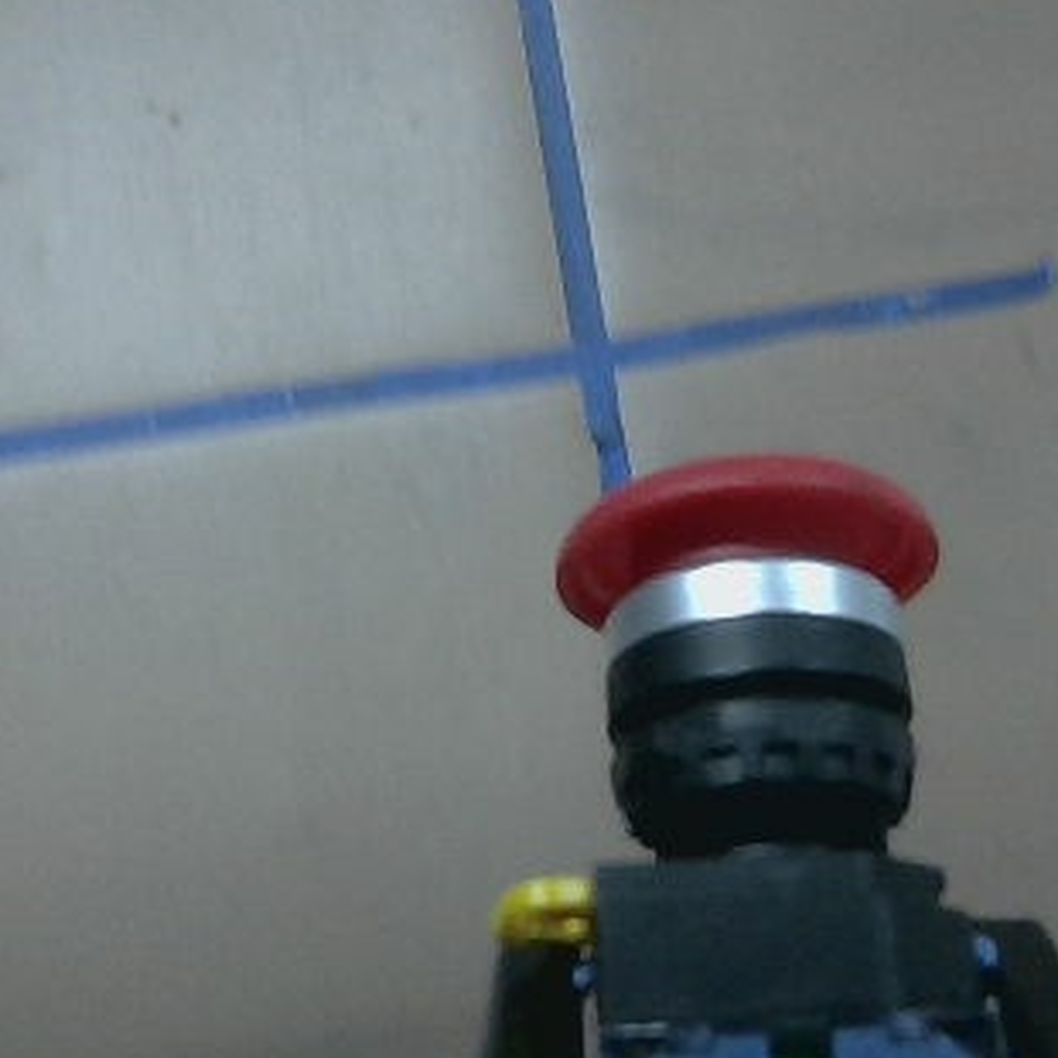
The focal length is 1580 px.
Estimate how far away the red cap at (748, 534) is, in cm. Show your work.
Physical span ≈ 3.8 cm
Opposite edges: (561, 551), (925, 518)
Apparent span = √((925 − 561)² + (551 − 518)²) = 365 px
Distance from the camera = focal length × physical span / apparent span = 1580 × 3.8 / 365 = 16.4 cm
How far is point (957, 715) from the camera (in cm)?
38.8
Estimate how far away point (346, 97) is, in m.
0.434
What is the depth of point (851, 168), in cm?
42.9
